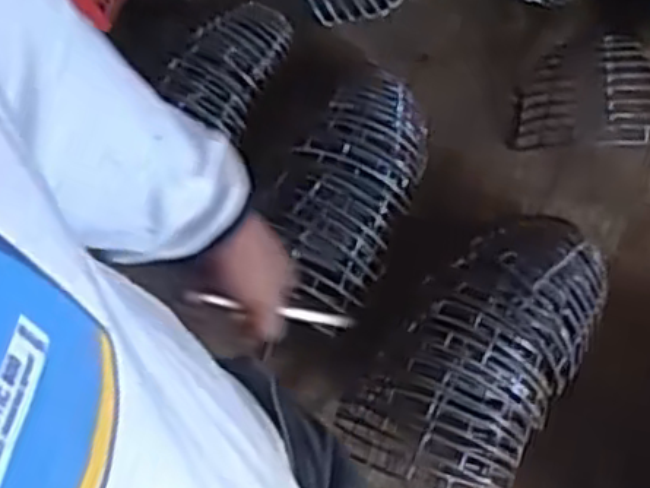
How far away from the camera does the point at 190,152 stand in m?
0.565

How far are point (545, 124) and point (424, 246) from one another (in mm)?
289

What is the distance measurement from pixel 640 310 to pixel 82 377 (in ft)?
4.175

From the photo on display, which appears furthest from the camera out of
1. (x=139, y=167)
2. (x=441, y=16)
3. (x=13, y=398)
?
(x=441, y=16)

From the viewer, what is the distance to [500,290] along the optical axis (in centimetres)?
124.1

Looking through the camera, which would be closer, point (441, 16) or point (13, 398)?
point (13, 398)

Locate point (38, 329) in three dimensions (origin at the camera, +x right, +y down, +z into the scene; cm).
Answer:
(-6.8, 2.1, 23.6)

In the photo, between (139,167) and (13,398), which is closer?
(13,398)

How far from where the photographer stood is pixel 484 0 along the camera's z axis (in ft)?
5.331

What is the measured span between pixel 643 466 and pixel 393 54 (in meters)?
0.779

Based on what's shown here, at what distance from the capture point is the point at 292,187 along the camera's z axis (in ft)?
4.346

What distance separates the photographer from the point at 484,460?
1224mm

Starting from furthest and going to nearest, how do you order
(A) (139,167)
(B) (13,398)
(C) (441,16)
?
(C) (441,16) → (A) (139,167) → (B) (13,398)

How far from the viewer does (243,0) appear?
61.63 inches

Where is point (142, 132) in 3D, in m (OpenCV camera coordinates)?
(-0.096, -0.059, 0.520)

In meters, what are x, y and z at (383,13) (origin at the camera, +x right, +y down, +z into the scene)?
(0.099, -0.382, 1.592)

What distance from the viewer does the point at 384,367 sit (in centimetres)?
123.7

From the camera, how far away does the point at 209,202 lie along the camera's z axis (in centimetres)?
58.2

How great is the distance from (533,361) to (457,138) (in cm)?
40.5

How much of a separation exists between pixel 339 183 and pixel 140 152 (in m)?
0.814

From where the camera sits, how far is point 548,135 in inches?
55.97

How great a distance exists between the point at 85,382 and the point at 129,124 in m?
0.282
